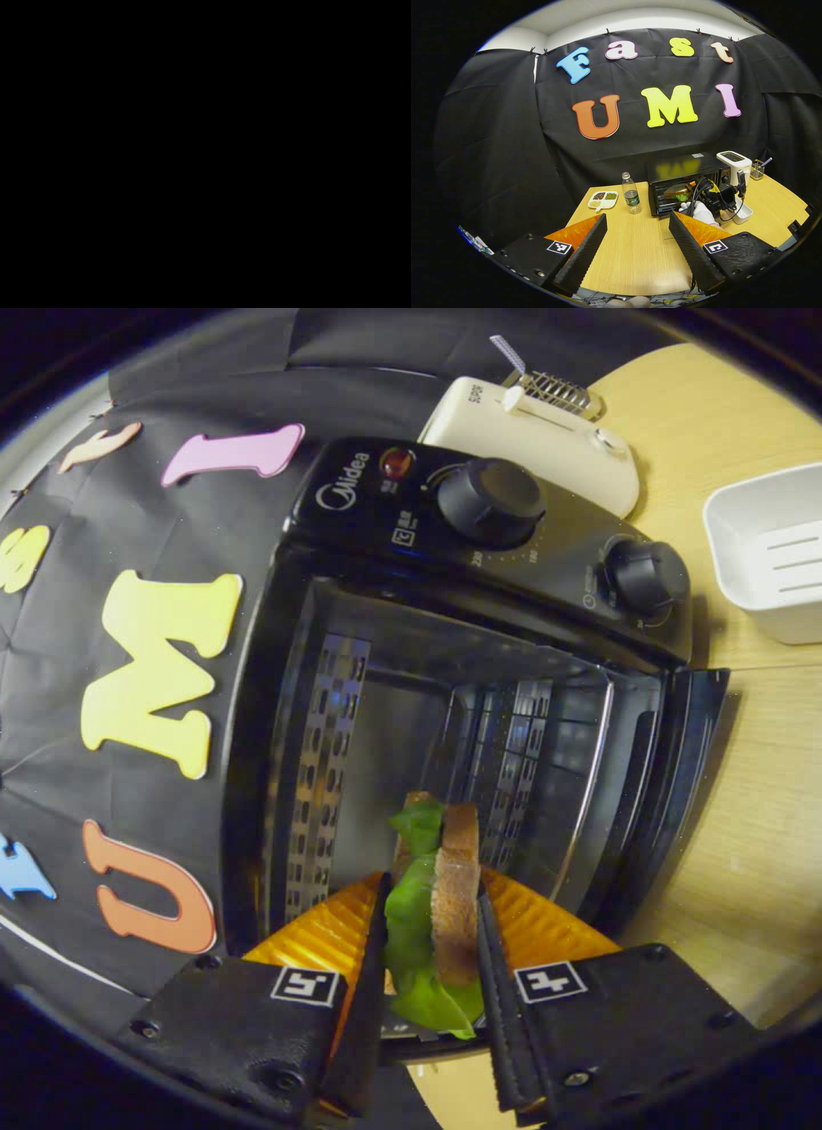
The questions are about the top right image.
nearest pick (pixel <689, 127>, the small dish at <603, 199>):
small dish at <603, 199>
Euclidean the small dish at <603, 199>–pixel <745, 136> (millimetres):
1080
pixel <564, 90> distance from viewpoint (millimetres):
791
distance camera to pixel <573, 102> (millimetres):
812
camera-to-pixel <548, 209> distance (millimetres):
756
pixel <696, 107> or pixel <546, 129> nearer camera:
pixel <696, 107>
